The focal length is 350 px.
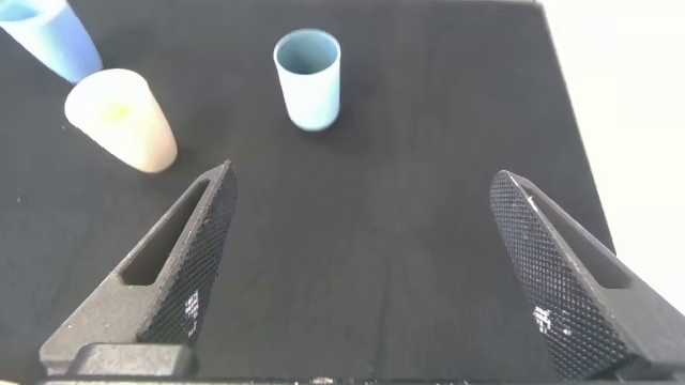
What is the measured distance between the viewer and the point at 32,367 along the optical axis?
1.035 feet

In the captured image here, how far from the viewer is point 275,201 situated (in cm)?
40.3

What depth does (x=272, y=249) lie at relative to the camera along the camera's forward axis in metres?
0.373

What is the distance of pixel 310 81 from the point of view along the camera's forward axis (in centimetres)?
36.2

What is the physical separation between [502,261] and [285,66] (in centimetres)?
32.1

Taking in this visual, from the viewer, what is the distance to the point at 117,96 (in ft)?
1.165

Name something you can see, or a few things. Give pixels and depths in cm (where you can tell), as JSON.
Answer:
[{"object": "teal-green cup", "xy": [308, 79], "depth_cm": 35.8}, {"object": "cream-white cup", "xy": [122, 118], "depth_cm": 36.2}, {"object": "light blue cup", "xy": [48, 39]}]

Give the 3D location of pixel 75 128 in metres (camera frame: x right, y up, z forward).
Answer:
(-0.356, 0.091, 0.463)

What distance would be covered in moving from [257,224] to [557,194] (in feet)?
1.144

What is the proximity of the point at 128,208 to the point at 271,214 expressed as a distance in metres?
0.167

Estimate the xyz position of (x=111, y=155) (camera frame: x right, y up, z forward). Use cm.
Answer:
(-29.2, 5.2, 44.0)

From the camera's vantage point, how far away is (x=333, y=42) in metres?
0.379

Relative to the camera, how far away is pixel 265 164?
430 millimetres

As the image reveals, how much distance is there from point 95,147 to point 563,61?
2.239ft

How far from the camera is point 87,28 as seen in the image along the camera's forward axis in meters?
0.567
